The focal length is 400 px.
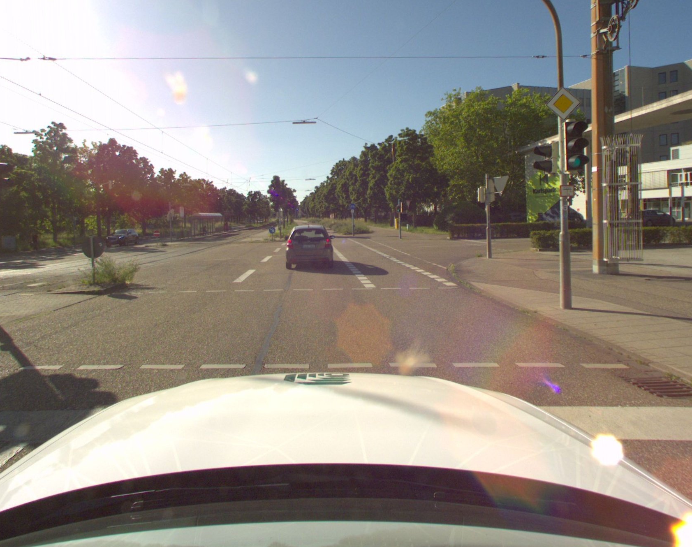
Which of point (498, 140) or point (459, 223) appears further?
point (498, 140)

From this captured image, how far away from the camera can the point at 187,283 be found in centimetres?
1085

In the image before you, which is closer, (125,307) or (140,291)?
(125,307)

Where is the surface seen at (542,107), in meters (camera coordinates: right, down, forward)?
(3.37, -2.85, 6.92)

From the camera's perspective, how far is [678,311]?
687 centimetres

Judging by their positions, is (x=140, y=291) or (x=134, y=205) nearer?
(x=140, y=291)

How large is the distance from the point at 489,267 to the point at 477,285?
362 centimetres

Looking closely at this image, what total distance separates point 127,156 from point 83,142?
28.8 ft

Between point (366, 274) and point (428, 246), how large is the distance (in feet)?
42.2

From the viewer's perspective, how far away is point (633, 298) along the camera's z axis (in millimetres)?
7884

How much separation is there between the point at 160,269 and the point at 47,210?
120ft

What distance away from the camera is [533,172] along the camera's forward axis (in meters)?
40.5

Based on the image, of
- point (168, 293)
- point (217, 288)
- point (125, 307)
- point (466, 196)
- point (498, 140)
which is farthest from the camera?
point (466, 196)

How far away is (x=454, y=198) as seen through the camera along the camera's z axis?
48.8 m

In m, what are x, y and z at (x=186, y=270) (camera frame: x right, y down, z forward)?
(-5.86, -0.10, 14.13)

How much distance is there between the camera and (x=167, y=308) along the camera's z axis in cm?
754

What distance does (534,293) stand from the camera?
884 centimetres

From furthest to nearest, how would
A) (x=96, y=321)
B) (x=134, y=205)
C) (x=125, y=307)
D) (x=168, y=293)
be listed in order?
1. (x=134, y=205)
2. (x=168, y=293)
3. (x=125, y=307)
4. (x=96, y=321)

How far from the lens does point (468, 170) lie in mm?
42306

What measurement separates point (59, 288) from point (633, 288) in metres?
13.5

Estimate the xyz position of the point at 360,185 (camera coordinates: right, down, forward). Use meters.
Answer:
(2.05, -13.88, 62.33)

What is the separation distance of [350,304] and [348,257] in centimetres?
1050

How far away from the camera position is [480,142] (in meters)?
42.9
